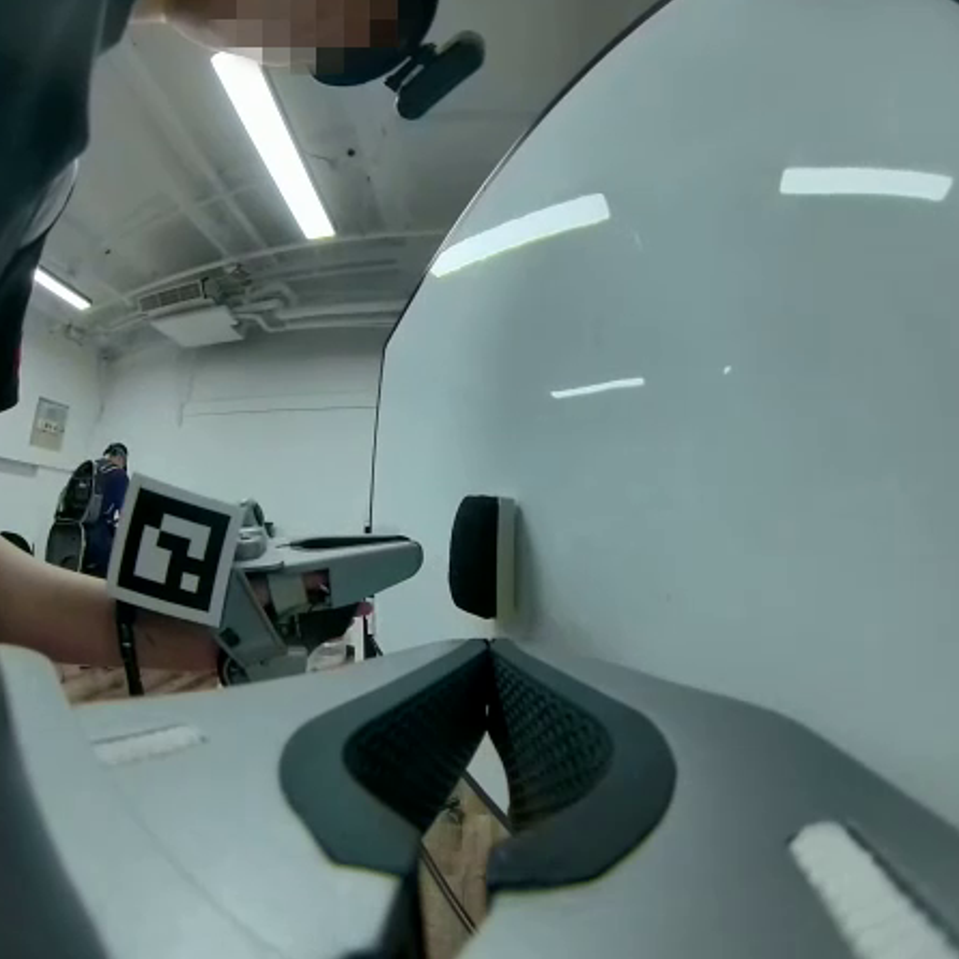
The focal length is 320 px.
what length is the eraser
~11.4 cm

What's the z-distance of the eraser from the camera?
~28.2 cm

